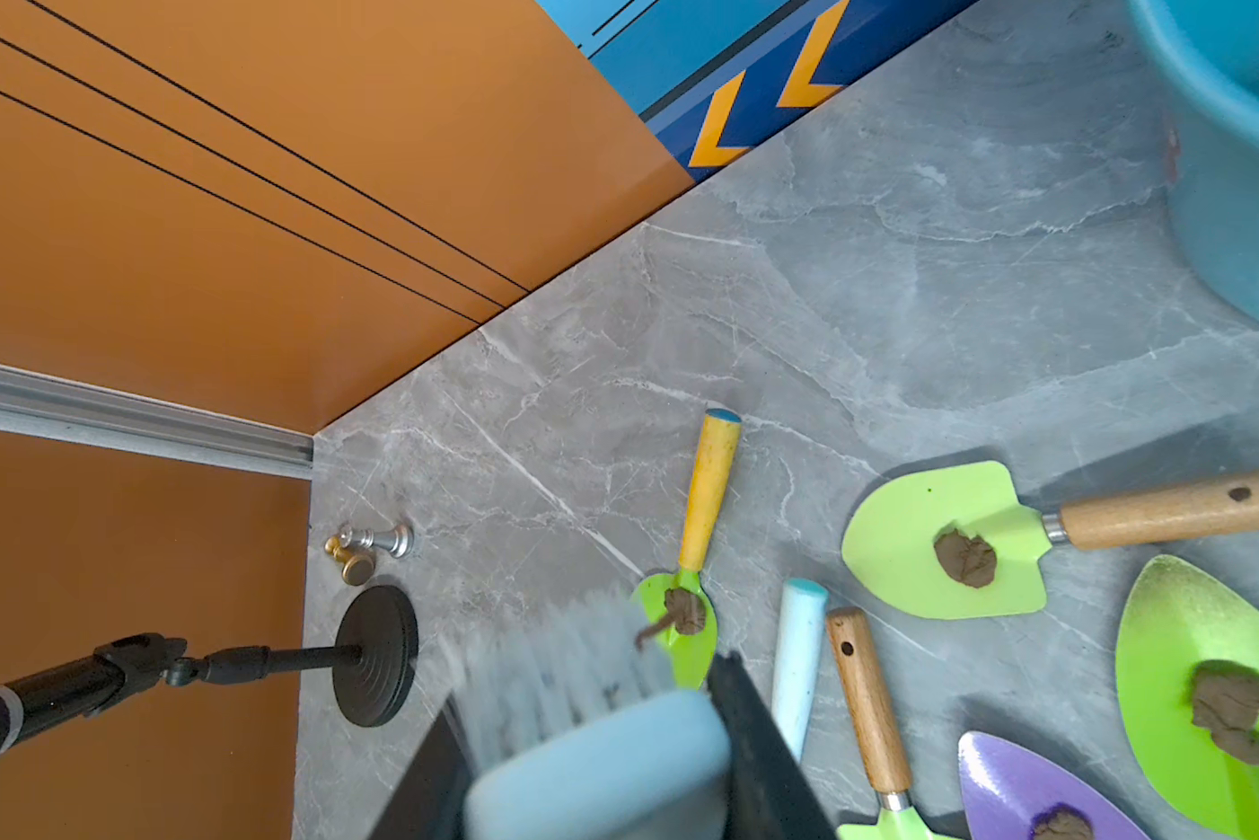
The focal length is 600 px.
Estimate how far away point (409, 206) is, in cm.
50.5
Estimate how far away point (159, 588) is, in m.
0.632
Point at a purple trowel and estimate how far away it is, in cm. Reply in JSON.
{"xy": [1016, 785], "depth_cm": 28.4}
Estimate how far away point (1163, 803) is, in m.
0.263
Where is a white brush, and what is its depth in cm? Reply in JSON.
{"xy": [597, 748], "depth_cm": 7.0}
